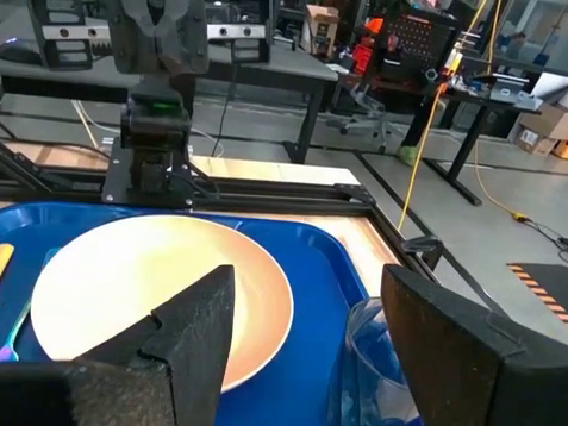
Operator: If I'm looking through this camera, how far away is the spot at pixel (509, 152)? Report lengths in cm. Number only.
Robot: 430
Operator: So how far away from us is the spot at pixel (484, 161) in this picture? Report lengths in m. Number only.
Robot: 3.82
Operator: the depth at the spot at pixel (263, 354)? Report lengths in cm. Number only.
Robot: 36
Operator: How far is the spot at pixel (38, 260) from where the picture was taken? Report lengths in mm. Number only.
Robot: 416
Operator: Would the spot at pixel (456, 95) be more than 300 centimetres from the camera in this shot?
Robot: nope
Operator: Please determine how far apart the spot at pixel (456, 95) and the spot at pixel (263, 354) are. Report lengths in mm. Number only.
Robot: 2456
